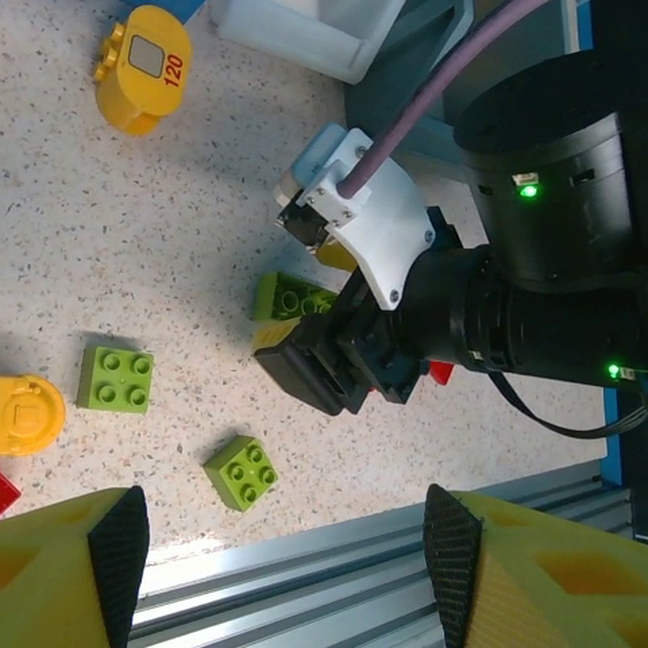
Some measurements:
Q: Which direction, right or left, would a robot push the grey bin at [428, 27] to get it to the green brick at [242, 473]?
1. right 2. left
A: 2
Q: With respect to the green brick at [242, 473], what is the relative position of the white bin at [331, 37] along the camera's left/right, up/down and forward/back axes?
1. 5.7 cm right, 28.0 cm down, 4.5 cm forward 2. 5.7 cm left, 28.0 cm down, 4.5 cm forward 3. 5.7 cm right, 28.0 cm up, 4.5 cm forward 4. 5.7 cm left, 28.0 cm up, 4.5 cm forward
A: 3
Q: If the robot picked up the grey bin at [428, 27], which way would it have to carry it in the image to reach the green brick at [242, 473], down or up?
1. down 2. up
A: 1
